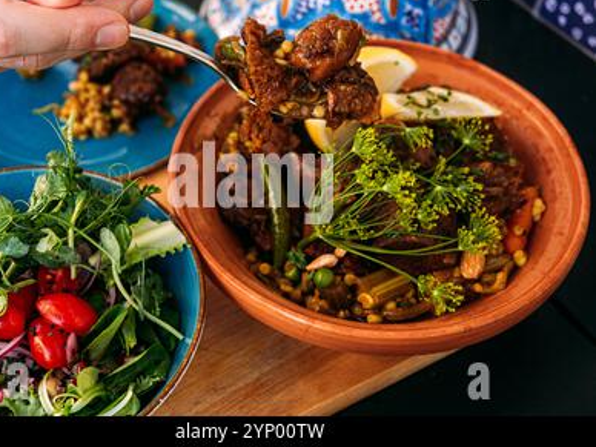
The distance from the camera to the blue plate at pixel (26, 135) exceeds that to the spot at pixel (139, 331) by 177 mm.
The green chili pepper at pixel (278, 220) lies at roughly 709 mm from the camera.
A string stretched from the blue plate at pixel (26, 135) to the green chili pepper at pixel (278, 220) would measure 249 mm.
The camera sees the dill sprig at pixel (406, 203) at a depth of 666 mm.
In camera coordinates, the lemon wedge at pixel (435, 105) has a depth of 742 mm.
